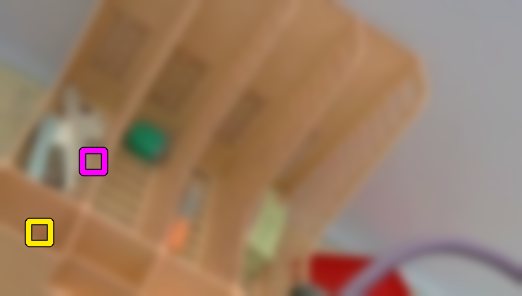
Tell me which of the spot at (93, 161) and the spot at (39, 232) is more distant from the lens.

The spot at (93, 161) is the more distant one.

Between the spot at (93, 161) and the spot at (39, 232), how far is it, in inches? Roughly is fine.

My estimate is 6 inches.

